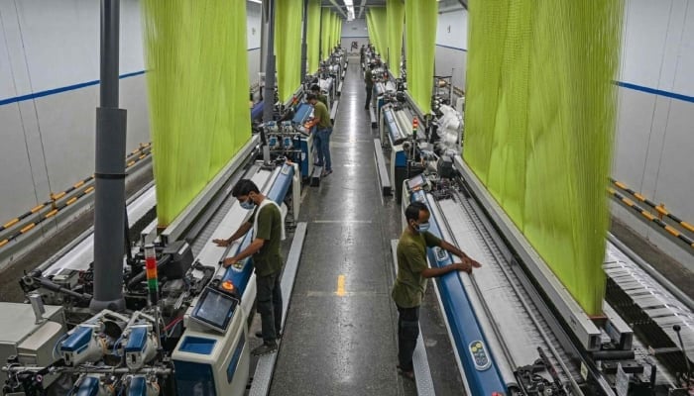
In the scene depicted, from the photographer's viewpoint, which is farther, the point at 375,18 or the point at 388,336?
the point at 375,18

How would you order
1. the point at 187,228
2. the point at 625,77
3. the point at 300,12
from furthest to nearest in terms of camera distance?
the point at 300,12 → the point at 625,77 → the point at 187,228

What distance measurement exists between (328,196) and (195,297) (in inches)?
229

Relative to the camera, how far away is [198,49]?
4.39 metres

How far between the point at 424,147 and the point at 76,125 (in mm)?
5664

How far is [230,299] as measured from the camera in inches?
138

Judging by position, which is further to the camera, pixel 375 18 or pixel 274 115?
pixel 375 18

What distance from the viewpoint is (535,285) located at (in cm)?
340

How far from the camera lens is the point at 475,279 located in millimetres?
3760

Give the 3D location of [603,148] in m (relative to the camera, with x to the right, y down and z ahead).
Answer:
(1.20, -0.23, 2.31)

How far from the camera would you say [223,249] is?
4.50m

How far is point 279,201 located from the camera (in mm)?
6055

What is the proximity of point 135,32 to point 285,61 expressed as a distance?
321 cm

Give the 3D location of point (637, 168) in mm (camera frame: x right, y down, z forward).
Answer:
(4358, -438, 7391)

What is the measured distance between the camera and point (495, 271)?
3830 mm

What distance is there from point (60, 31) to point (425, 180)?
6.04 meters

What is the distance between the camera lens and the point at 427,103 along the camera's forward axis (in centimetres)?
889

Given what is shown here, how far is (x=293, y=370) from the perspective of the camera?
454 cm

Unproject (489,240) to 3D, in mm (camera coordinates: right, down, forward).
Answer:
(1268, 376, 4398)

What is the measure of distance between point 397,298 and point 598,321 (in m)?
1.77

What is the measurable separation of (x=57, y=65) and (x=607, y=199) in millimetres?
7985

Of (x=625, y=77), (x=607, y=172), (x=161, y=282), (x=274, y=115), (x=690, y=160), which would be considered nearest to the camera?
(x=607, y=172)
